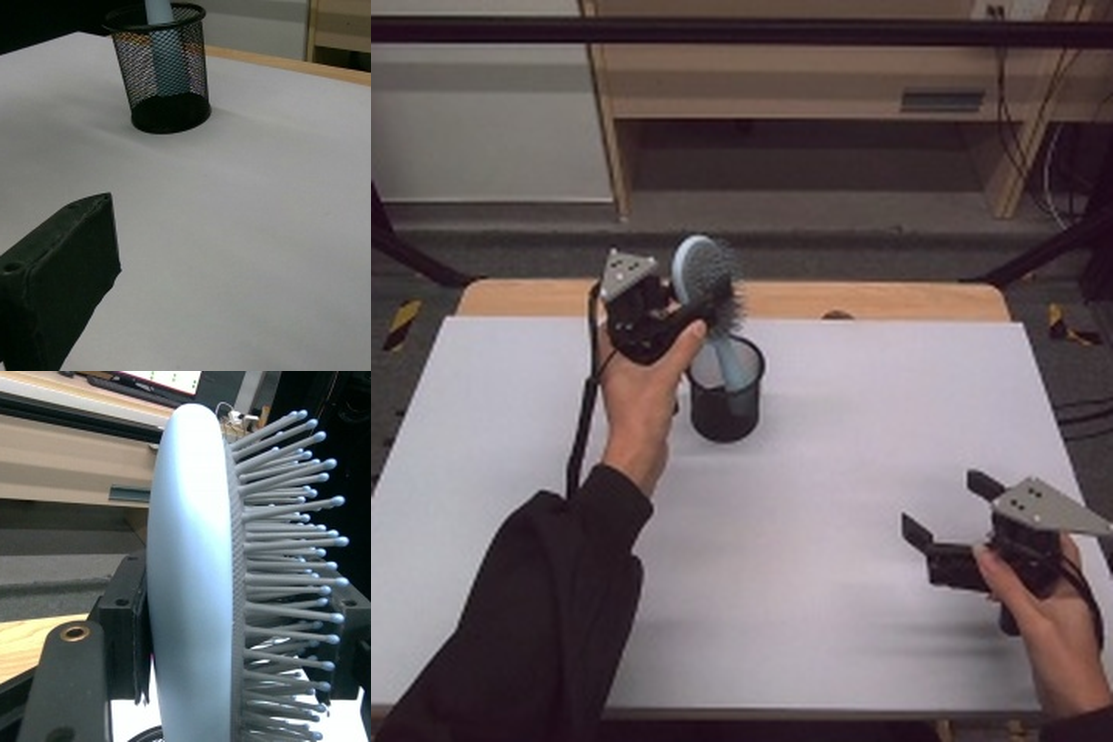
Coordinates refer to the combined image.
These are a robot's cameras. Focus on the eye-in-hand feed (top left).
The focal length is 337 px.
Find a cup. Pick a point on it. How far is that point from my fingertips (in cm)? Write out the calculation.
Where the fingertips would meet: pixel (263, 211), depth ≈ 11.2 cm
Cup: pixel (163, 76), depth ≈ 29.4 cm
Forward = object depth − fingertip depth = 29.4 − 11.2 = 18.2 cm
Right of the fingertips ≈ -7.4 cm
Down from the fingertips ≈ -10.4 cm
Distance = √(forward² + right² + down²) = √(18.2² + (-7.4)² + (-10.4)²) = 22.2 cm
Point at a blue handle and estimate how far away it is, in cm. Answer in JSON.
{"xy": [163, 29], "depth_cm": 26.8}
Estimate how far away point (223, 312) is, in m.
0.18
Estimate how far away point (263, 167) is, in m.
0.28
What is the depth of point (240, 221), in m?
0.23
